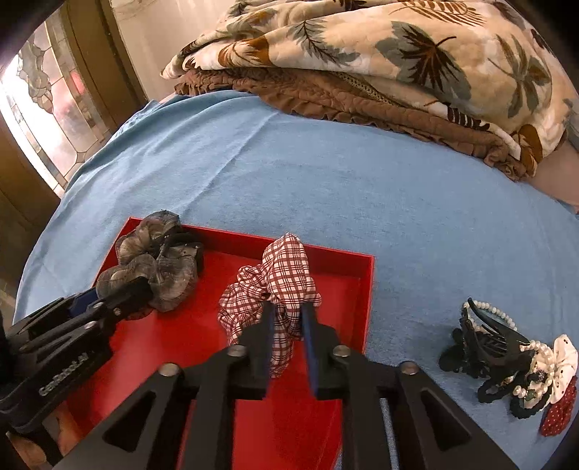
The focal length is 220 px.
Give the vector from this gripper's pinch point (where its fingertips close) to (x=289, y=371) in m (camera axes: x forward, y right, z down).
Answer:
(0.013, 0.002, 0.050)

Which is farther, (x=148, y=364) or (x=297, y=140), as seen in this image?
(x=297, y=140)

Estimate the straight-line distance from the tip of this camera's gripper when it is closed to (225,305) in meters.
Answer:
0.043

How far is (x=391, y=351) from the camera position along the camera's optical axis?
142 millimetres

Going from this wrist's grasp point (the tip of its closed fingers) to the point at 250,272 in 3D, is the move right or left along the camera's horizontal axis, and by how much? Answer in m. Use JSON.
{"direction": "left", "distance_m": 0.024}

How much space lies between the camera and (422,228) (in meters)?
0.193

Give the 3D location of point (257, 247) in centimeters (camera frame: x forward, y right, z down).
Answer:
(17.3, -2.2, -0.2)

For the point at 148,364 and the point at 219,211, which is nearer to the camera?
the point at 148,364

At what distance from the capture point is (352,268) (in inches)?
6.34

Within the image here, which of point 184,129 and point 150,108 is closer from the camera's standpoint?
point 184,129

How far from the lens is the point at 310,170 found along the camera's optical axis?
0.250 metres

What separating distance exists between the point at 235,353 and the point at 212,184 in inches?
8.97

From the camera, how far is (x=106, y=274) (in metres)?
0.127

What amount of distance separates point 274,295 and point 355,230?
4.61 inches

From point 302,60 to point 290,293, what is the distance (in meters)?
0.335

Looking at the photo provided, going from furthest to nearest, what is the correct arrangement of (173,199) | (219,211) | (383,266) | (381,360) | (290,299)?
(173,199) → (219,211) → (383,266) → (381,360) → (290,299)

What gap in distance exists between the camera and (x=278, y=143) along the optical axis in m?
0.286

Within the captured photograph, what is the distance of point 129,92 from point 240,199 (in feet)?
3.230

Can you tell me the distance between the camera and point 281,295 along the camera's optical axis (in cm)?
11.6

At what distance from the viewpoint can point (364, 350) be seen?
114 mm

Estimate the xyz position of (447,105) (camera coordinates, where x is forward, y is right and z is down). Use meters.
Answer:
(0.212, 0.242, -0.216)

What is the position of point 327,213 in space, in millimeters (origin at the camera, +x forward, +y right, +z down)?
(214, 41, -36)

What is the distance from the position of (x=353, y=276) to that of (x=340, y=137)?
216mm

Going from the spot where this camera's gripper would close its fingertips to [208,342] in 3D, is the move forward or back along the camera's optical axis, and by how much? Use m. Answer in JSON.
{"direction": "forward", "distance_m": 0.027}

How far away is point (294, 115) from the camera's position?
0.330 m

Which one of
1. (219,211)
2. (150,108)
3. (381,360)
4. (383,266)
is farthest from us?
(150,108)

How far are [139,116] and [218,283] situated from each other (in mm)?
574
